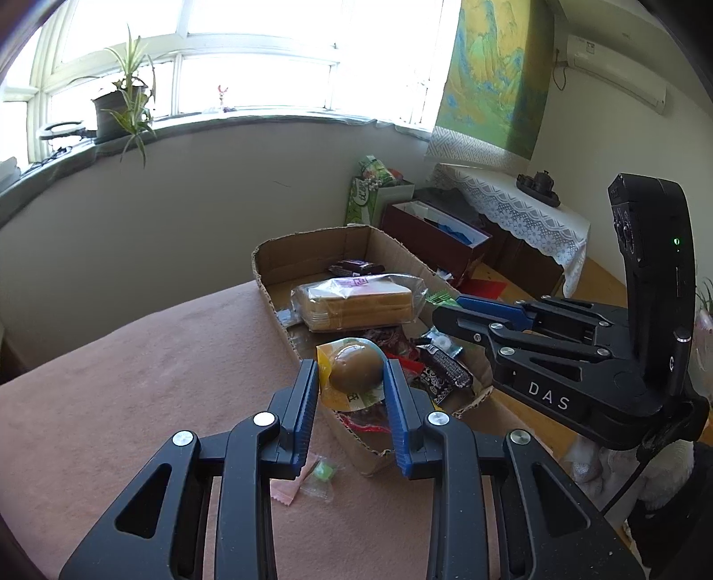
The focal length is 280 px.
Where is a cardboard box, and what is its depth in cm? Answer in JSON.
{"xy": [409, 222], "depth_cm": 78.5}
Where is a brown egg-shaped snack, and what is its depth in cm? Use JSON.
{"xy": [357, 365], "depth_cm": 11.6}
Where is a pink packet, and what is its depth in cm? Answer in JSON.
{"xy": [283, 490], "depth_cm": 16.0}
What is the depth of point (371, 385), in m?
0.12
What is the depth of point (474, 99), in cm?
89.4
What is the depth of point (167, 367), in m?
0.22
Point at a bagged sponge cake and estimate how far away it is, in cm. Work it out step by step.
Location: (384, 299)
Edges: (357, 277), (361, 328)
Size in the image = sqrt((361 - 357)^2 + (328 - 277)^2) = 51 px
Real size: about 4.5 cm
Distance = focal length * real size / size in the image = 280 * 4.5 / 51 = 24.7 cm
